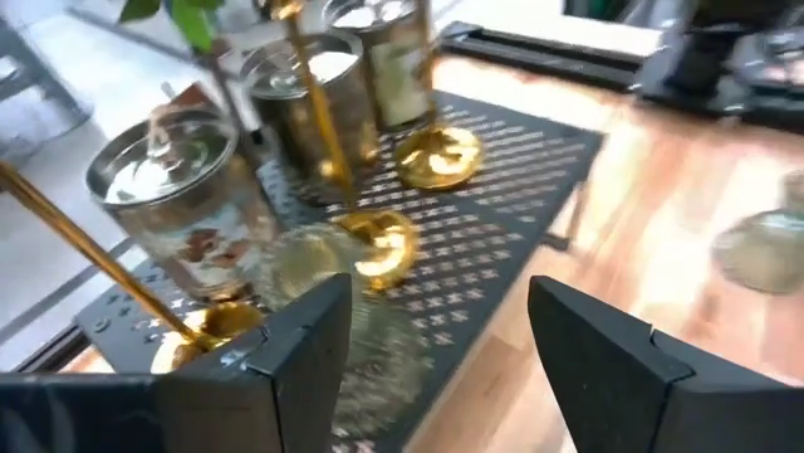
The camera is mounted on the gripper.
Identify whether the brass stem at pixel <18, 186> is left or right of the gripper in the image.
left
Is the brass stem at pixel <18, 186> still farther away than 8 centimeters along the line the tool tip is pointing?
nope
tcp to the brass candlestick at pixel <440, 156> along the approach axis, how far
20.1 centimeters
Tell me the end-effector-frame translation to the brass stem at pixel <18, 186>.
13.9 centimeters to the left / 2.3 centimeters up / 3.4 centimeters forward
